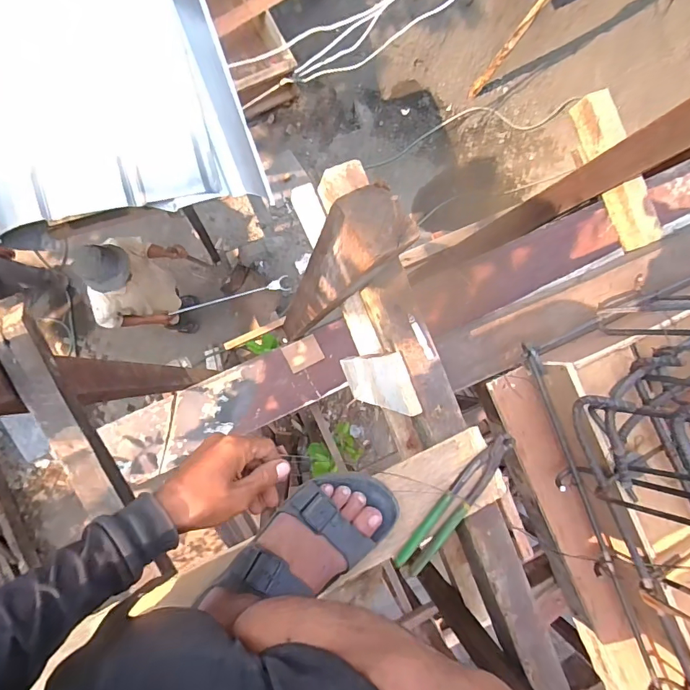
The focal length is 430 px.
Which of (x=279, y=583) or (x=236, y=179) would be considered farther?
(x=236, y=179)

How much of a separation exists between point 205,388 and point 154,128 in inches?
37.32

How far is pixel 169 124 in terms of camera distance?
1554 mm

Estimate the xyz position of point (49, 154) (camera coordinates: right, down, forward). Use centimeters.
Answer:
(-98.6, -63.5, 144.4)

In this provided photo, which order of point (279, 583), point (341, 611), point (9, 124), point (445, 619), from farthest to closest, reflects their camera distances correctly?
1. point (9, 124)
2. point (445, 619)
3. point (279, 583)
4. point (341, 611)

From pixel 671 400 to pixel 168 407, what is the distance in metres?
1.36

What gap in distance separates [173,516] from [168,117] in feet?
5.33

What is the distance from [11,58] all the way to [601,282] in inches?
76.38

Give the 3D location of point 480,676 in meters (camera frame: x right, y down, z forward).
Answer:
(0.059, 0.144, 0.188)

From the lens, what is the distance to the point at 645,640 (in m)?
0.70

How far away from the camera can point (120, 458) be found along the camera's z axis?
4.711 ft

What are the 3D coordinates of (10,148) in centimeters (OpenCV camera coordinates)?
(-109.9, -64.7, 142.5)

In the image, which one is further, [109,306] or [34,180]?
[109,306]

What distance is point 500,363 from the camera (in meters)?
0.71

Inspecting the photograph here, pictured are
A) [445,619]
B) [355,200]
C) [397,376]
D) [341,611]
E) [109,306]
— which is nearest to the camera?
[341,611]

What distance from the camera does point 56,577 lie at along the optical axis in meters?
0.30

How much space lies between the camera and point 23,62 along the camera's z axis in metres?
1.48

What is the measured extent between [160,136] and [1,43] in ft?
1.91

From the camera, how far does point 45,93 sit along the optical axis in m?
1.49

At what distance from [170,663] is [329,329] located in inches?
49.71

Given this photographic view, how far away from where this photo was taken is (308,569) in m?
0.49

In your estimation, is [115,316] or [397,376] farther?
[115,316]

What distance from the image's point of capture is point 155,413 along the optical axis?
4.755 feet
